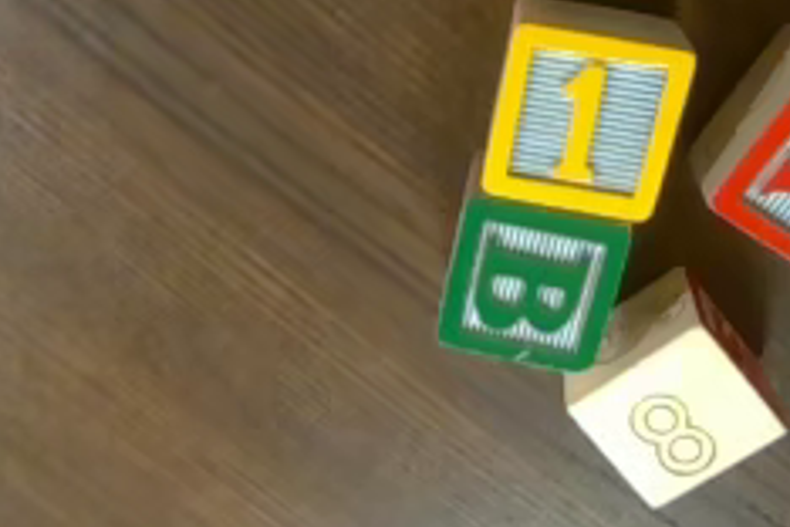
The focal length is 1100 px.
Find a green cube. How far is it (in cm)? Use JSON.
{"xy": [538, 265], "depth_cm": 19.7}
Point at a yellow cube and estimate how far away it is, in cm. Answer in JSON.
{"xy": [595, 65], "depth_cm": 17.9}
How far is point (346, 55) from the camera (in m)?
0.216
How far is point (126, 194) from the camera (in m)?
0.238
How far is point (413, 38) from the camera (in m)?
0.213
